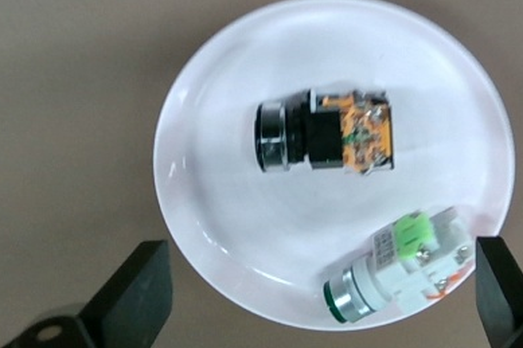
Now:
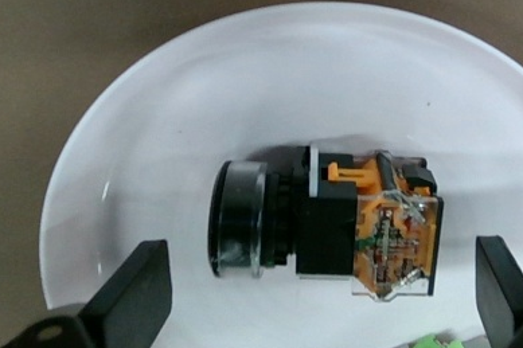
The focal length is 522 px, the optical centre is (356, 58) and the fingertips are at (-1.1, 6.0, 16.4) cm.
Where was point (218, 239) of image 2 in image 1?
[261, 150]
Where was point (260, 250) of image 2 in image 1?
[286, 154]
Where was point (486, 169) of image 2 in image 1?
[423, 94]
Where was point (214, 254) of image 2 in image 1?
[260, 159]
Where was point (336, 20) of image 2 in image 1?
[318, 9]
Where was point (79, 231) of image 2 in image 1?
[175, 158]
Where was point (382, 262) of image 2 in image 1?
[360, 150]
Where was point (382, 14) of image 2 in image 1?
[344, 1]
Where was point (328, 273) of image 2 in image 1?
[328, 160]
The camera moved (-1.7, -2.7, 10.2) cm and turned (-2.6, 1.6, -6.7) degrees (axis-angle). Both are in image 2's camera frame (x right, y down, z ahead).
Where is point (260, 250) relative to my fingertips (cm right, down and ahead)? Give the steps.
In image 1: (286, 154)
Lens distortion: small
With the camera's turn undone = (286, 154) rotated by (2.6, -1.6, 6.7) degrees = (262, 120)
Shift in y = 120 − 250 = -130 px
Pixels from centre = 120 − 58 = 62 px
Depth = (focal length × move down − pixels from centre × move ahead) / shift = (522 × (-2.7) − 62 × 10.2) / (-130) = (-1409.4 − 632.4) / (-130) = -2041.8 / (-130) = 15.7 cm
Right of the camera = (x − centre x) × depth / focal length = (260 − 356) × 15.7 / 522 = -2.9 cm
Down from the camera = (y − centre y) × depth / focal length = (250 − 58) × 15.7 / 522 = 5.8 cm
Offset = (right, down, depth) − fingertips = (-2.9, 5.8, 15.7) − (-1.1, 6.0, 16.4) = (-1.8, -0.2, -0.7) cm
Would the fingertips close on that exact spot? yes
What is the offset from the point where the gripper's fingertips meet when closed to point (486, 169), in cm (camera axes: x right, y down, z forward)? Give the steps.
In image 1: (423, 94)
Lens distortion: small
With the camera's turn undone = (423, 94) rotated by (2.6, -1.6, 6.7) degrees = (405, 77)
Shift in y = 77 − 169 = -92 px
Pixels from centre = 77 − 58 = 19 px
Depth = (focal length × move down − pixels from centre × move ahead) / shift = (522 × (-2.7) − 19 × 10.2) / (-92) = (-1409.4 − 193.8) / (-92) = -1603.2 / (-92) = 17.4 cm
Right of the camera = (x − centre x) × depth / focal length = (486 − 356) × 17.4 / 522 = 4.3 cm
Down from the camera = (y − centre y) × depth / focal length = (169 − 58) × 17.4 / 522 = 3.7 cm
Offset = (right, down, depth) − fingertips = (4.3, 3.7, 17.4) − (-1.1, 6.0, 16.4) = (5.4, -2.3, 1.0) cm
Would the fingertips close on that exact spot? no
